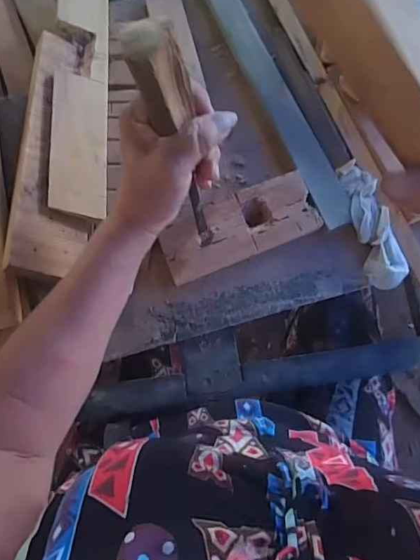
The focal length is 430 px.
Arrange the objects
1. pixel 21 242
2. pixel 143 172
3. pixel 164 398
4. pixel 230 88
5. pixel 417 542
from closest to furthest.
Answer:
pixel 417 542 → pixel 143 172 → pixel 21 242 → pixel 164 398 → pixel 230 88

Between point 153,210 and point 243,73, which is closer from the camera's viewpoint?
point 153,210

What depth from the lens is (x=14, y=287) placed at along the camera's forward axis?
0.39 meters

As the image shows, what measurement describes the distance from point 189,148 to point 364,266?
0.27m

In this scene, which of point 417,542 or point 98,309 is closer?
point 417,542

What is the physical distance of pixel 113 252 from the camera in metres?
0.32

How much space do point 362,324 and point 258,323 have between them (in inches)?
24.07

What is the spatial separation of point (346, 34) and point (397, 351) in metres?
0.35

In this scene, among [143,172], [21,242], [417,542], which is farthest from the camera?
[21,242]

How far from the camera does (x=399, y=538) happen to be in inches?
8.07

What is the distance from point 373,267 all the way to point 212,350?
0.19m

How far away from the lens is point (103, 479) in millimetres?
226

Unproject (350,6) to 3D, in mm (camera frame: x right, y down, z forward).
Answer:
(60, -117, 188)

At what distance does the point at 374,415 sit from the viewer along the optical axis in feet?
1.69

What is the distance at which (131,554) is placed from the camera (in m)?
0.19

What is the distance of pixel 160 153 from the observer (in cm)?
29.2

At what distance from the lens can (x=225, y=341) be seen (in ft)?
1.49

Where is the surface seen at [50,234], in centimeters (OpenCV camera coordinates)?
(-14.2, -4.1, 38.3)

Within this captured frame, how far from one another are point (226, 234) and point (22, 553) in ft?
1.04

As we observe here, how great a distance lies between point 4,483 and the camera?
27.5 centimetres

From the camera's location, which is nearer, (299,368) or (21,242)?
(21,242)

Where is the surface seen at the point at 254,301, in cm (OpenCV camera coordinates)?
(4.6, 2.3, 45.3)

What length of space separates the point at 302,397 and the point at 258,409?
4.96 inches
